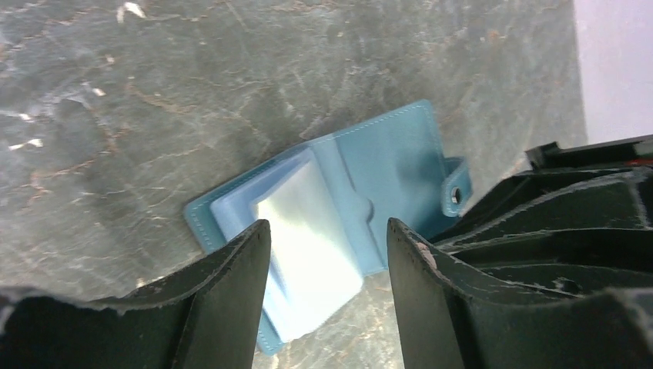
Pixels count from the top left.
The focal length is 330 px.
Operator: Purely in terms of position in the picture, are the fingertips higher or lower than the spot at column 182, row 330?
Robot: Higher.
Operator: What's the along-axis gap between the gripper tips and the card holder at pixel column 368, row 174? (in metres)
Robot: 0.054 metres.
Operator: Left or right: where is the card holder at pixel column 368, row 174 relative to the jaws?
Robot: Right.
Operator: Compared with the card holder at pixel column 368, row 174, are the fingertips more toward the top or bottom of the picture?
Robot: Bottom.
